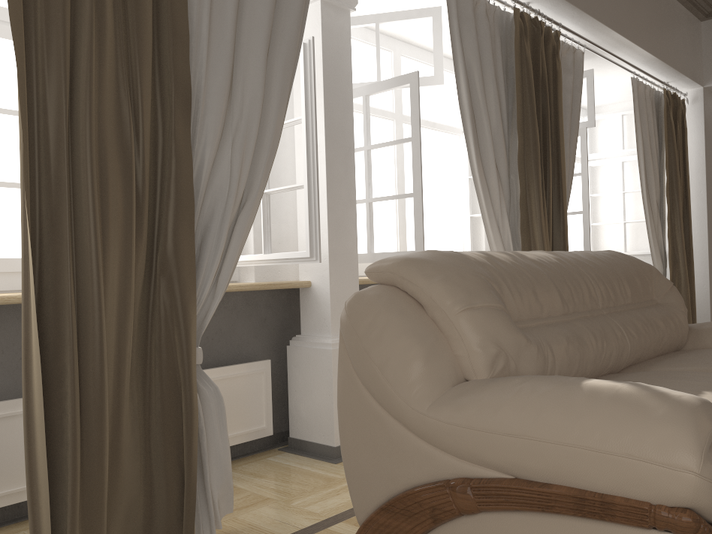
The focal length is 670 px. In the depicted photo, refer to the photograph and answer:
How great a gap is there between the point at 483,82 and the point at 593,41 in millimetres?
1549

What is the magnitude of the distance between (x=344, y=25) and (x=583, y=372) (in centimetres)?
196

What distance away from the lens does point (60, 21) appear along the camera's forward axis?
1.70m

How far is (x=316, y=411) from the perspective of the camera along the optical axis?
3031 millimetres

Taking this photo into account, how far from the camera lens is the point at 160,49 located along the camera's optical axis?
1.98m

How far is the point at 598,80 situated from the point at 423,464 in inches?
178

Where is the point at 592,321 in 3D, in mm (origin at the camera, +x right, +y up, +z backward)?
(823, -191, -2326)

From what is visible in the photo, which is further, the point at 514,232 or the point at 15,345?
the point at 514,232

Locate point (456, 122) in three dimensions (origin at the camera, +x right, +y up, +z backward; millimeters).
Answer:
(713, 1032, -4759)

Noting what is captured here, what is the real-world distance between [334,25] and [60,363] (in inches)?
81.6

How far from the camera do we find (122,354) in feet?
5.98

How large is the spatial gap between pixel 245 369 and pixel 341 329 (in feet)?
3.65

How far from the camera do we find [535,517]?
1.52 metres

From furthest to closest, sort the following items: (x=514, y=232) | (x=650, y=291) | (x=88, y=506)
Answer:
(x=514, y=232), (x=650, y=291), (x=88, y=506)

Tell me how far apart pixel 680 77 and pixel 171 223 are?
4.86 metres

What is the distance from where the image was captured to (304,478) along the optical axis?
2.71m

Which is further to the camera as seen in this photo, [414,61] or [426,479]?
[414,61]

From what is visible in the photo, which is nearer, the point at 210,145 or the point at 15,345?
the point at 210,145

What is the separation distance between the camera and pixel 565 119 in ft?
13.3

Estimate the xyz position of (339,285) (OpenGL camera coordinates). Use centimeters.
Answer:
(-8, -8, -308)

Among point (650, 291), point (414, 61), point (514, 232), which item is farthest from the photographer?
point (414, 61)

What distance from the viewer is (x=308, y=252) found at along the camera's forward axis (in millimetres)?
2685

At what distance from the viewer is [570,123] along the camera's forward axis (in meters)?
4.07
